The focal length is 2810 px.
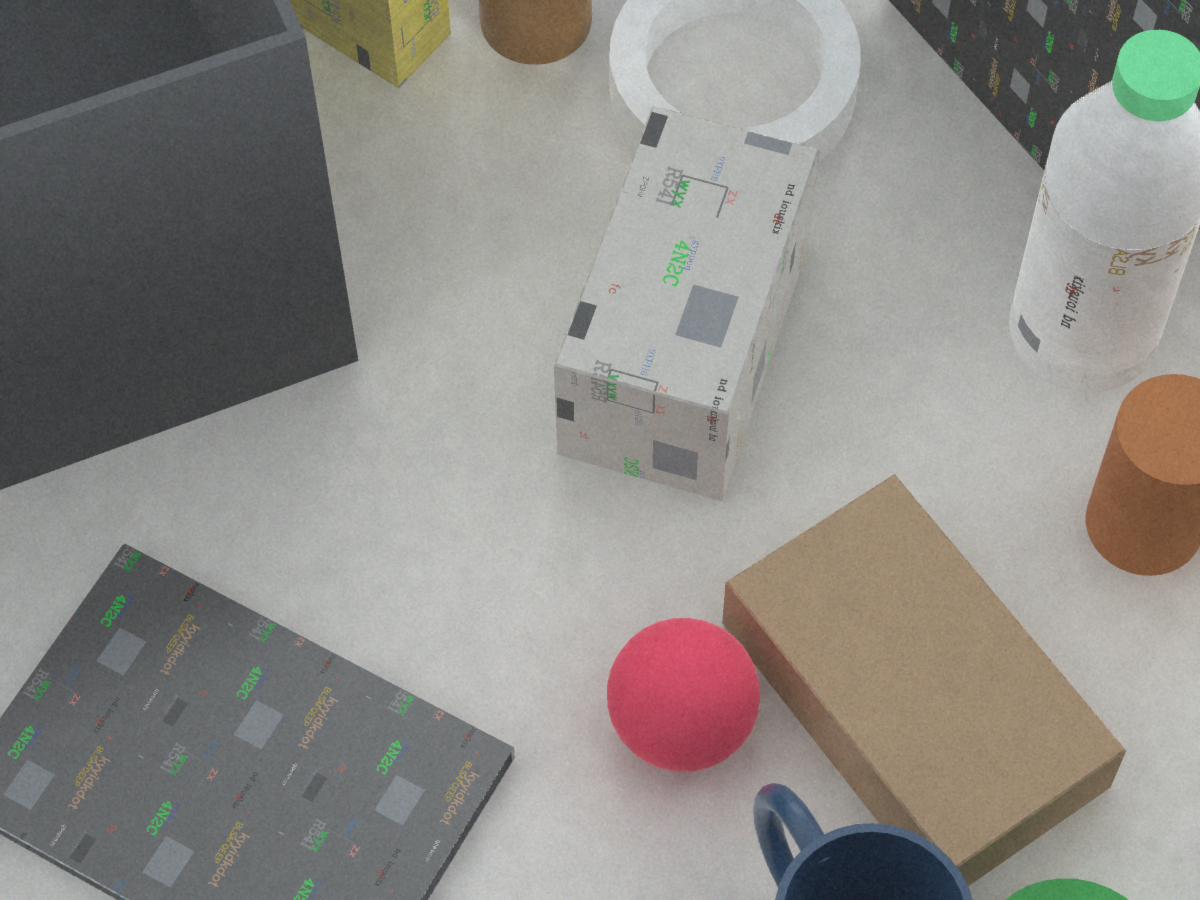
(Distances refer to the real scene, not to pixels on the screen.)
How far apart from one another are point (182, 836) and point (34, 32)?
0.379 m

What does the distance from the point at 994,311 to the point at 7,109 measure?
42.4cm

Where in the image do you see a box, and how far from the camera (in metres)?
(920, 681), 1.029 metres

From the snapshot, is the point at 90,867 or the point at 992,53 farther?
the point at 992,53

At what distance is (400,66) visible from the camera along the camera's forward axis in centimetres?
118.8

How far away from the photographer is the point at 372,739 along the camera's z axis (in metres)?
1.049

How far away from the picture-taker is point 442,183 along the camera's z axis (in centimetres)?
117.8

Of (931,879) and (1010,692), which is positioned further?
(1010,692)

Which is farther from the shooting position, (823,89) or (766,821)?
(823,89)

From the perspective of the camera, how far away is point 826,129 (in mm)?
1163

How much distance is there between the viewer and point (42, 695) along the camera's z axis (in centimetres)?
105.8

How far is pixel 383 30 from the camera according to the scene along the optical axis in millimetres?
1167

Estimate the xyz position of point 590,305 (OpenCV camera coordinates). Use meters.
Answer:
(-0.004, -0.055, 1.065)

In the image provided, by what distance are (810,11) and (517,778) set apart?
14.06 inches

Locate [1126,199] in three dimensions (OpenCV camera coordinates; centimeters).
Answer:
(18.9, -9.0, 101.2)

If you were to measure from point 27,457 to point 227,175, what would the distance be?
172 mm

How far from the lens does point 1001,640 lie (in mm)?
1037

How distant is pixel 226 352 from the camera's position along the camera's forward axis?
3.583 feet
